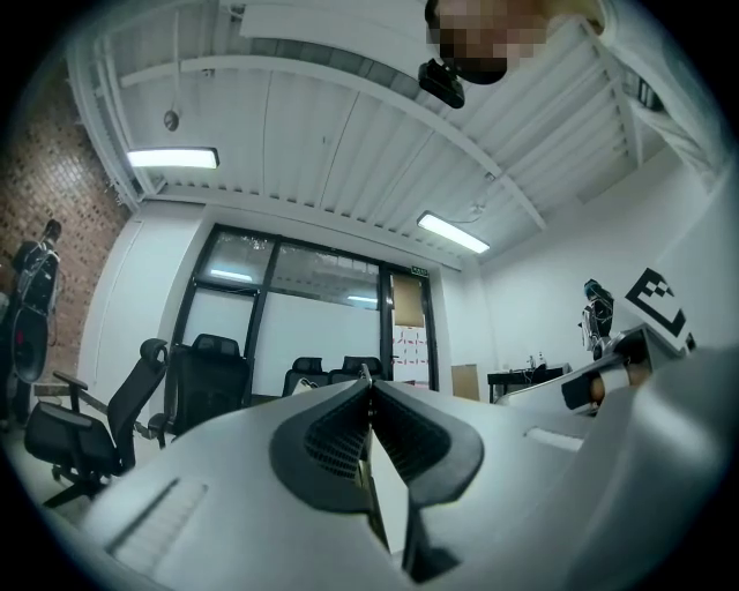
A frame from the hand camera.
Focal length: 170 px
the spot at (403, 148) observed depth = 1.34 meters.
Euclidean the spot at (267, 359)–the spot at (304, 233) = 1.61 meters.
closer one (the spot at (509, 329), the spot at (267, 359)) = The spot at (267, 359).
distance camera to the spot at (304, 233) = 2.17 meters.
